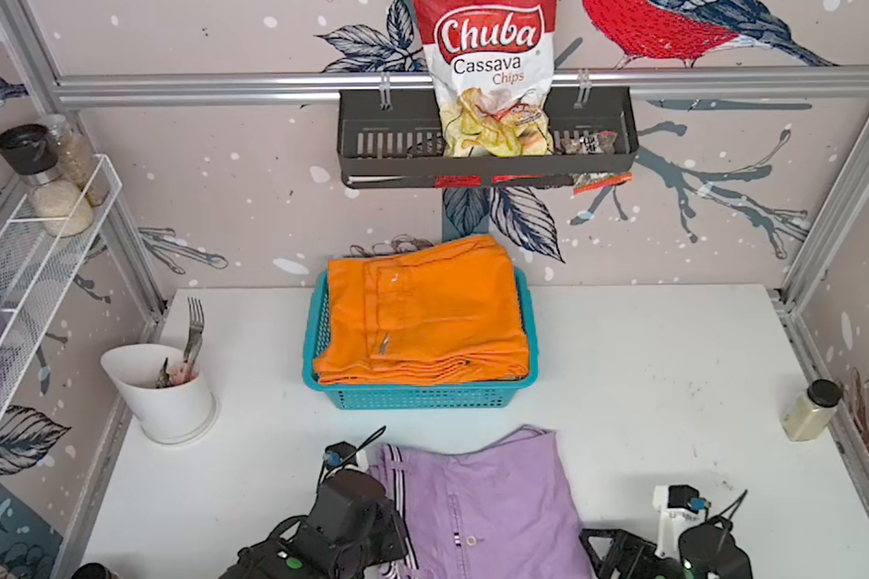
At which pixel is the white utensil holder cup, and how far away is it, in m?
(168, 392), 0.960 m
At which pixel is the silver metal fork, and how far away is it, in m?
(193, 342), 1.032 m
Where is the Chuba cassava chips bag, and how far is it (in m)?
(487, 32), 0.814 m
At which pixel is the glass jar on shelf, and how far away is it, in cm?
(74, 151), 86.5 cm
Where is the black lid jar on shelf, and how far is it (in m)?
(34, 149), 0.792 m
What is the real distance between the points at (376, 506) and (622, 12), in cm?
73.0
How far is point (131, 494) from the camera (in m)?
1.00
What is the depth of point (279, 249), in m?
1.21
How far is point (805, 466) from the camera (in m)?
1.01
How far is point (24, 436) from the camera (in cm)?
91.6
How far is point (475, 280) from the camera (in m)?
1.09
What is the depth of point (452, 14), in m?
0.80
